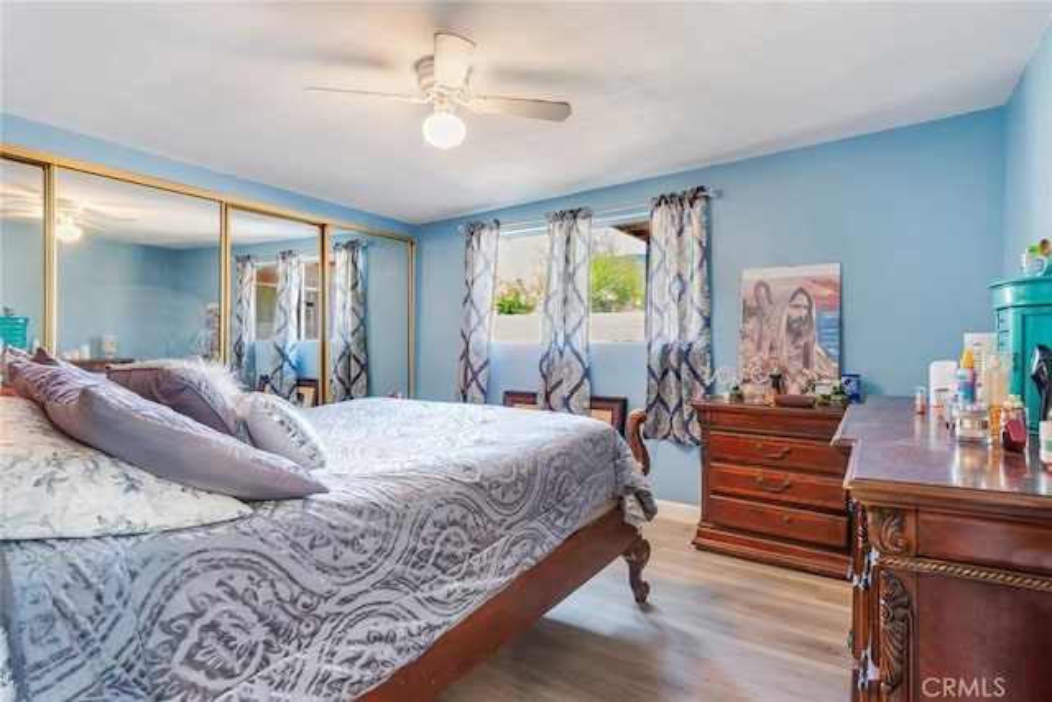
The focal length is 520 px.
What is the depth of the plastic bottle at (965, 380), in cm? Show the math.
Endpoints: (966, 348), (966, 405)
Real size ≈ 15.9 cm
Apparent size = 405 − 348 = 57 px
Depth = focal length × real size / apparent size = 520 × 15.9 / 57 = 145.1 cm
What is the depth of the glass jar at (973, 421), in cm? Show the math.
Endpoints: (974, 404), (974, 442)
Real size ≈ 9.9 cm
Apparent size = 442 − 404 = 38 px
Depth = focal length × real size / apparent size = 520 × 9.9 / 38 = 135.5 cm
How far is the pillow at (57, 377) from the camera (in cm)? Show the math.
Endpoints: (6, 371), (109, 382)
Real size ≈ 24.2 cm
Apparent size = √((109 − 6)² + (382 − 371)²) = 104 px
Depth = focal length × real size / apparent size = 520 × 24.2 / 104 = 121.0 cm
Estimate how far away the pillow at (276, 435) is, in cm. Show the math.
Endpoints: (239, 410), (321, 444)
Real size ≈ 24.8 cm
Apparent size = √((321 − 239)² + (444 − 410)²) = 89 px
Depth = focal length × real size / apparent size = 520 × 24.8 / 89 = 144.9 cm
